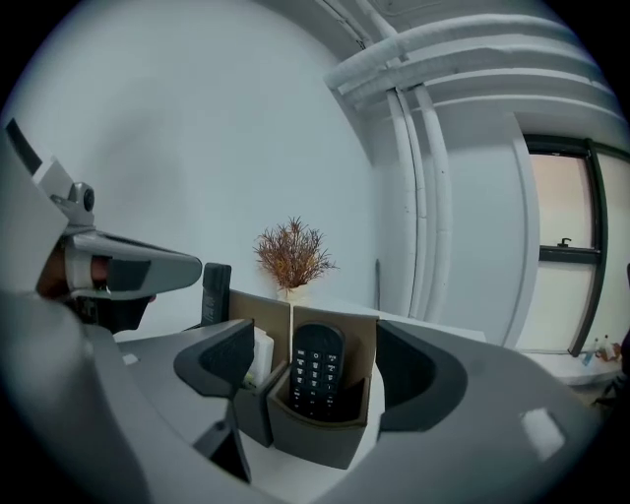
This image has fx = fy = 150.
Question: Say the depth of the surface at (186, 216). Reply in plain English.
Answer: About 0.319 metres from the camera.

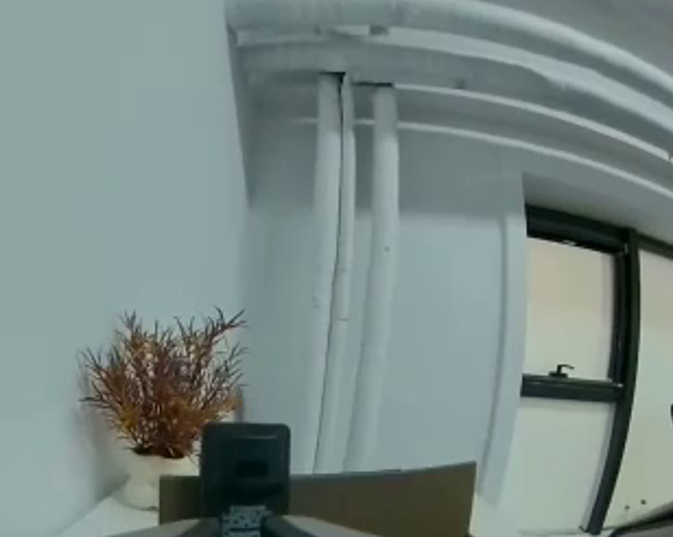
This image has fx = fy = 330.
Question: Say the depth of the surface at (355, 359). Reply in plain English.
Answer: About 1.089 metres from the camera.

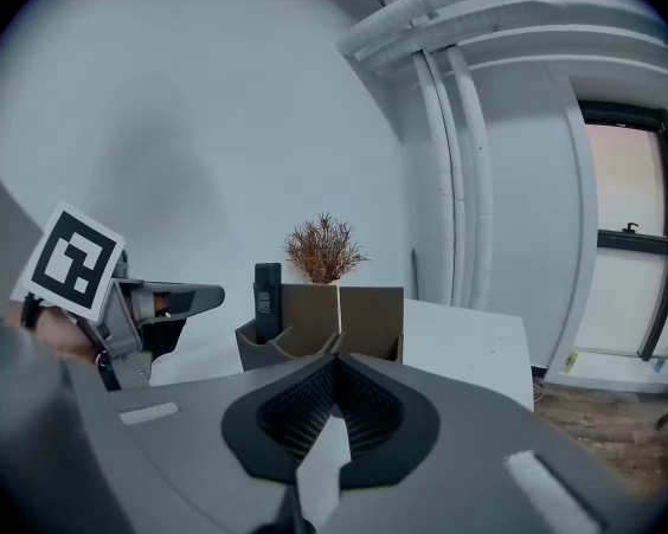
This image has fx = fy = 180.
Question: Say the depth of the surface at (278, 188). Reply in plain English.
Answer: About 0.523 metres from the camera.

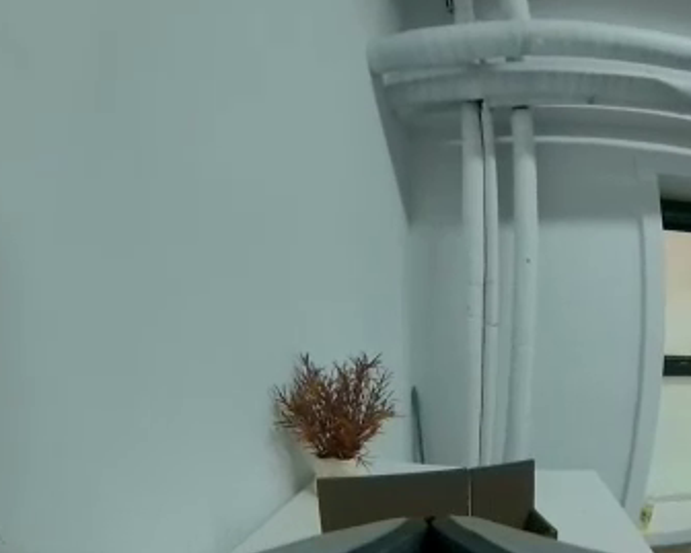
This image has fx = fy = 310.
Question: Say the depth of the surface at (589, 163). Reply in plain English.
Answer: About 1.128 metres from the camera.

